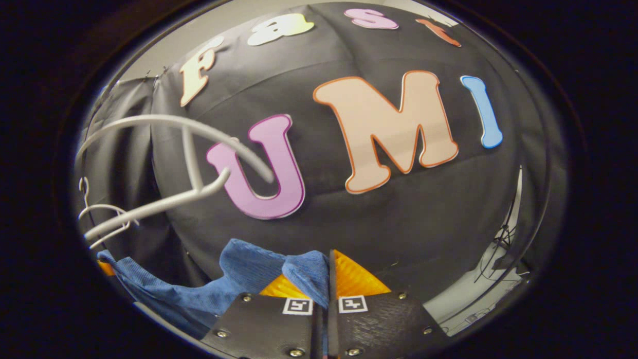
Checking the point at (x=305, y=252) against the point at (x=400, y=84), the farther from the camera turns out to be the point at (x=305, y=252).
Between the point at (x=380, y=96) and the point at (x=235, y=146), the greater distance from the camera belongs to the point at (x=235, y=146).
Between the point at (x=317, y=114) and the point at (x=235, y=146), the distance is 0.237 m.
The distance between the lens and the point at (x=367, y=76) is 0.324 m.
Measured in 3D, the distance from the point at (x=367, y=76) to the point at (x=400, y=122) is 0.157 m.
